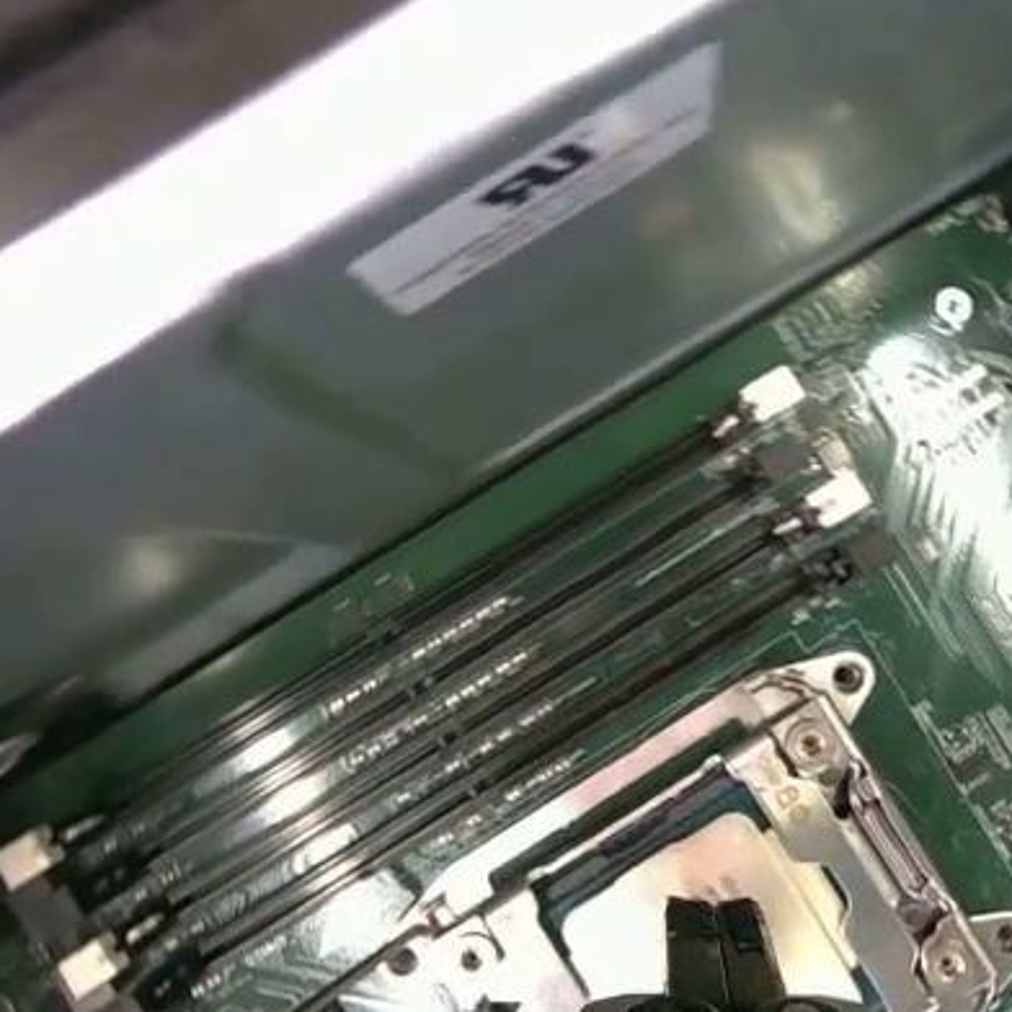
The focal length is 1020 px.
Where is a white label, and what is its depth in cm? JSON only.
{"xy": [571, 169], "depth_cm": 7.8}
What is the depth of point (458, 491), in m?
0.182
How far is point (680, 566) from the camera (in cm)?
18.2
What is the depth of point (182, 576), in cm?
13.6
